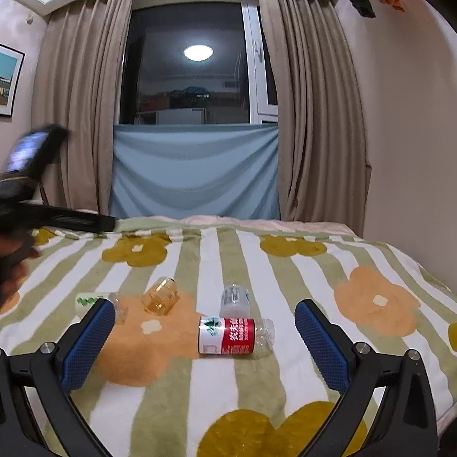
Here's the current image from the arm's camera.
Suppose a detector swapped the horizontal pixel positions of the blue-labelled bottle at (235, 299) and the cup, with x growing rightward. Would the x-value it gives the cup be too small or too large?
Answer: Too large.
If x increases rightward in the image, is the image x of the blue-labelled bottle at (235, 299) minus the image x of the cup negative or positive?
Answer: Positive.
